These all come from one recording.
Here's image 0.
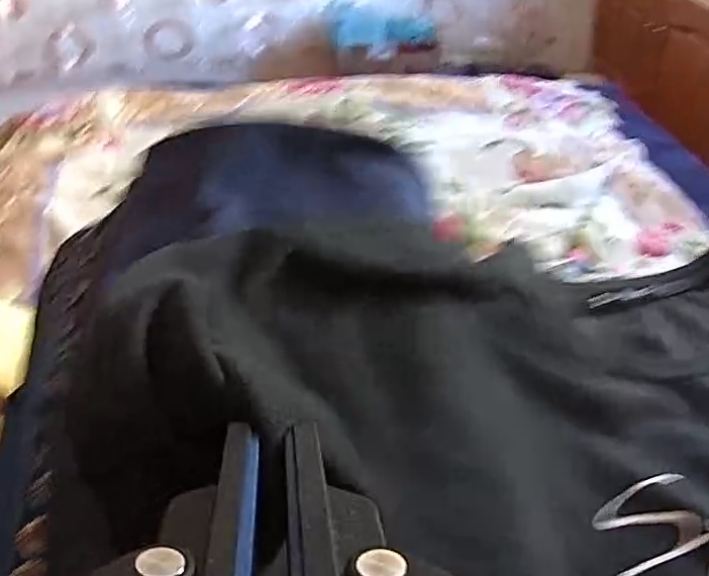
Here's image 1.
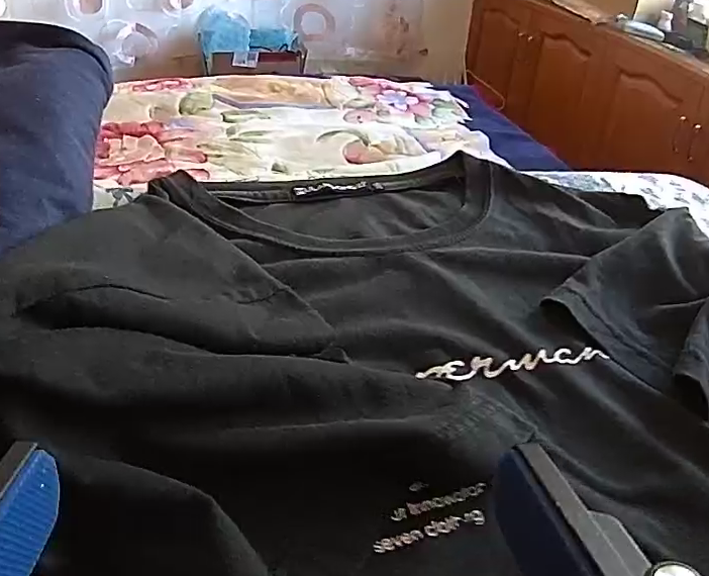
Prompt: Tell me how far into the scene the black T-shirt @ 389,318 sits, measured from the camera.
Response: About 28.4 centimeters.

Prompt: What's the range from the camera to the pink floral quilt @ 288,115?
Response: About 120.9 centimeters.

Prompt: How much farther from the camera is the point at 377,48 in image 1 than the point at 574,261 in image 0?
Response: 121.0 centimeters.

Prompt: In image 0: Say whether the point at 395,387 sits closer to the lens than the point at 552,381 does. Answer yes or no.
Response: Yes.

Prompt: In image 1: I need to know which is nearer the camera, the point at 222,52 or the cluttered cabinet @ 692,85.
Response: The cluttered cabinet @ 692,85.

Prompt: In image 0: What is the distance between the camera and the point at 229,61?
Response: About 185.9 centimeters.

